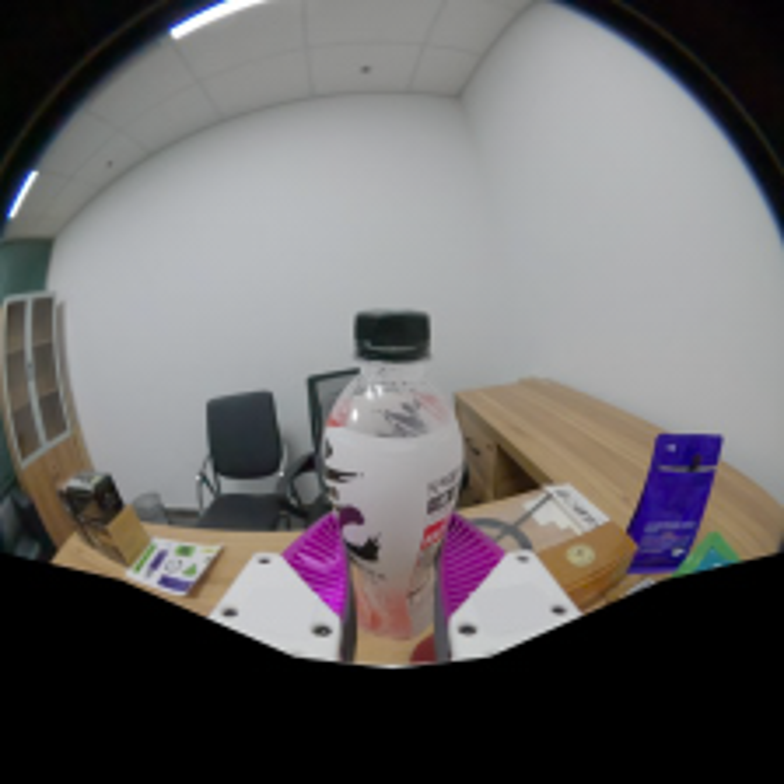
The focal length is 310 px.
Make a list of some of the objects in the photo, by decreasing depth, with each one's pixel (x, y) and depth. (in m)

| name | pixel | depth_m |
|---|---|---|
| trash bin | [148, 505] | 1.274 |
| black office chair | [243, 428] | 1.259 |
| black office chair | [323, 390] | 1.182 |
| wooden desk | [519, 435] | 0.758 |
| wooden desk | [239, 547] | 0.430 |
| white purple booklet | [173, 568] | 0.345 |
| brown box | [596, 561] | 0.231 |

